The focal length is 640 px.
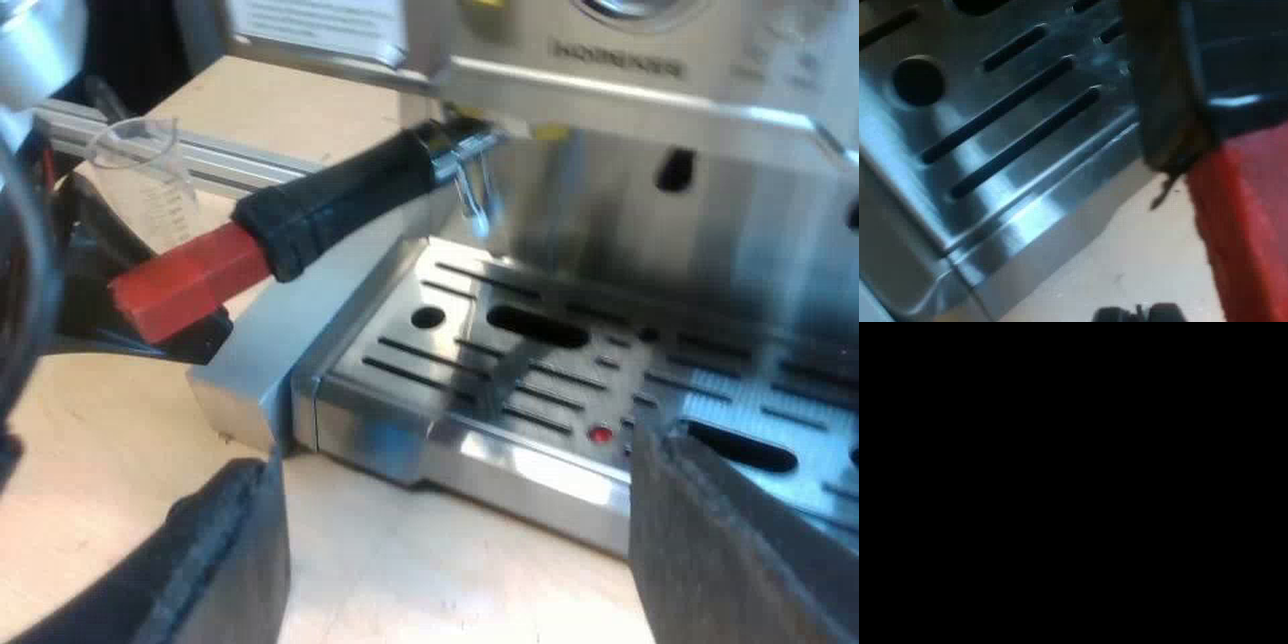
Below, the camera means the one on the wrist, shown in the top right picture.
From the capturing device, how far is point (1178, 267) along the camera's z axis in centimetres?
27.4

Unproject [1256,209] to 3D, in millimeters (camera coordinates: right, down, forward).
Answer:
(23, 6, 77)

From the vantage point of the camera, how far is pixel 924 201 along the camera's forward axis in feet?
0.69

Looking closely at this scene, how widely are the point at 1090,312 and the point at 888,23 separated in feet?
0.44

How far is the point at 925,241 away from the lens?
207 mm

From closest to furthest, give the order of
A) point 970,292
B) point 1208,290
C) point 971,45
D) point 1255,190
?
point 1255,190, point 970,292, point 971,45, point 1208,290

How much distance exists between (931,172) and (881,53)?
4.7 centimetres

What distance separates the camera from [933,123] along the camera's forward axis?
22.2cm

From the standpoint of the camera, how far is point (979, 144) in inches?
8.73

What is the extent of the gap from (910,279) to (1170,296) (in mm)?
115

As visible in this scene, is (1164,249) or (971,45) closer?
(971,45)

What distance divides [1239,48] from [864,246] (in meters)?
0.16

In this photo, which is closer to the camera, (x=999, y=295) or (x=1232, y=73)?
(x=1232, y=73)

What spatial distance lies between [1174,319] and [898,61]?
6.19 inches

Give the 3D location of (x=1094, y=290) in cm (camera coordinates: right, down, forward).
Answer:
(0.9, 5.4, 26.5)

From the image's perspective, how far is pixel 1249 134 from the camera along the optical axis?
79 millimetres

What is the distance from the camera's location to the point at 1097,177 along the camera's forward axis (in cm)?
23.0

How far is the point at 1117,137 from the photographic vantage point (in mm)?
233

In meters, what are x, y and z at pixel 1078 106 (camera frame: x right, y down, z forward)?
(0.002, -0.019, 0.233)

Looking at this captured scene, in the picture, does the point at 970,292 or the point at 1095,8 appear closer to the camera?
the point at 970,292

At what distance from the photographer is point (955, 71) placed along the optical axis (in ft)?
0.76

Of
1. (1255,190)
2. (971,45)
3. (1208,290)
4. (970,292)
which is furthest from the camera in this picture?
(1208,290)

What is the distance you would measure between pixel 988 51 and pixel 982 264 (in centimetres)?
7.7
